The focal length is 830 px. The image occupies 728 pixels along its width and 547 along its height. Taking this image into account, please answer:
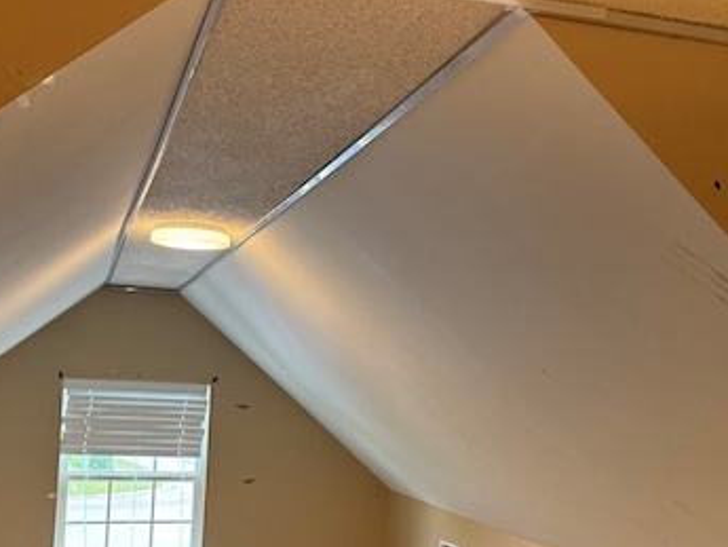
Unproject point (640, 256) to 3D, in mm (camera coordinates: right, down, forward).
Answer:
(479, -26, 1489)

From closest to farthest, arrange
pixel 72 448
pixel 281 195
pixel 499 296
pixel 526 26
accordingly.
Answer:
pixel 526 26 → pixel 499 296 → pixel 281 195 → pixel 72 448

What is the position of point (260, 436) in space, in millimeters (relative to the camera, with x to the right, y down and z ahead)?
(-675, 1059, 5330)

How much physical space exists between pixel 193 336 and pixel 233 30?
160 inches

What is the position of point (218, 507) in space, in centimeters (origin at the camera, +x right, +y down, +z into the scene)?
(-93, 150, 519)

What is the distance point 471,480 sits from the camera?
11.8ft

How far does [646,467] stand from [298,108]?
4.14 feet

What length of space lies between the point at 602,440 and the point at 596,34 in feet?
4.09

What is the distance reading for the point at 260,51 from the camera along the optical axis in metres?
1.45

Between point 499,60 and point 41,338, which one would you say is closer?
point 499,60

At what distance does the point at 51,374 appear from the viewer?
4.95m

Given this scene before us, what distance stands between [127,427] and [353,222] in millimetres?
3356

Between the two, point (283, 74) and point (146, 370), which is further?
point (146, 370)

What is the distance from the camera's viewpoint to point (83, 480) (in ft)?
16.5

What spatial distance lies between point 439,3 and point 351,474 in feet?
15.0

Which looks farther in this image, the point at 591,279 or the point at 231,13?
the point at 591,279

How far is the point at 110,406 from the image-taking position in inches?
199

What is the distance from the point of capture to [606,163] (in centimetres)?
137

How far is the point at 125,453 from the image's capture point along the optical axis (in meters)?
5.07

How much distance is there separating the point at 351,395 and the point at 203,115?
2.44 meters

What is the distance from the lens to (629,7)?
4.03ft

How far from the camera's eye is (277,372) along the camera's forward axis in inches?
198

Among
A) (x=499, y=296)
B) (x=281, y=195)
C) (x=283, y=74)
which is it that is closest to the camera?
(x=283, y=74)
